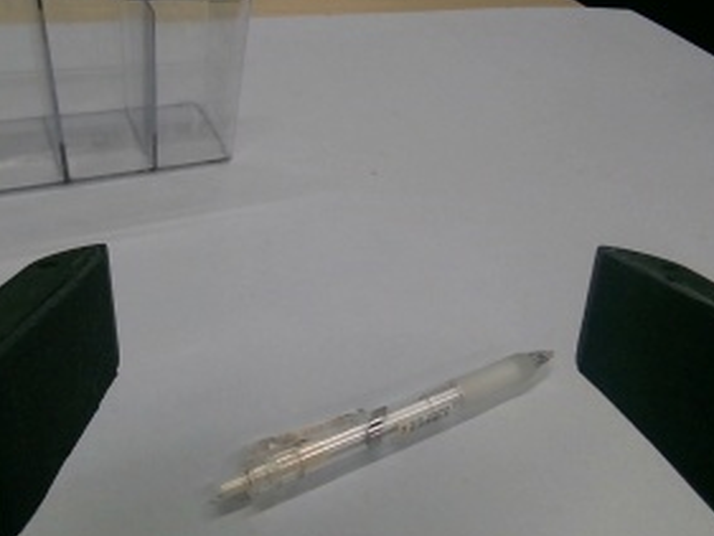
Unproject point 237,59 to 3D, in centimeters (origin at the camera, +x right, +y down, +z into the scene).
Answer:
(-5.5, -9.6, 24.9)

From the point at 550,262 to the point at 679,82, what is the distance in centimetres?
33.7

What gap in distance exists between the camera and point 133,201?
0.25 metres

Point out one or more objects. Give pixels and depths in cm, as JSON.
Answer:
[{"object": "pen", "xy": [384, 428], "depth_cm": 20.3}, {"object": "holder", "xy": [72, 69], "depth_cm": 21.7}]

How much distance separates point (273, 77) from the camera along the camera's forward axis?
35.7 centimetres

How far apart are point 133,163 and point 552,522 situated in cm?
23.5

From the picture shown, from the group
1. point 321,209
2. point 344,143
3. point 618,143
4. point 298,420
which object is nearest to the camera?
point 298,420

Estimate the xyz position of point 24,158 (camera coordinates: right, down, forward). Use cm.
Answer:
(-15.0, -4.9, 23.4)

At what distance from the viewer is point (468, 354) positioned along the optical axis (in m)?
0.24

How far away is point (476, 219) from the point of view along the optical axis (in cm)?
29.4

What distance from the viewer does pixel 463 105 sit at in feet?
1.23

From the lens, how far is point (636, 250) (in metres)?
0.31

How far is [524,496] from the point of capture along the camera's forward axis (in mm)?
201

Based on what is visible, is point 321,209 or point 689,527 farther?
point 321,209

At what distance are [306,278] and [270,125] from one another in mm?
118

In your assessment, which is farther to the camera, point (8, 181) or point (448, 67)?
point (448, 67)

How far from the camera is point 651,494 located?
214 millimetres

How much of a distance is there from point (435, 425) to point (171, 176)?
0.568ft
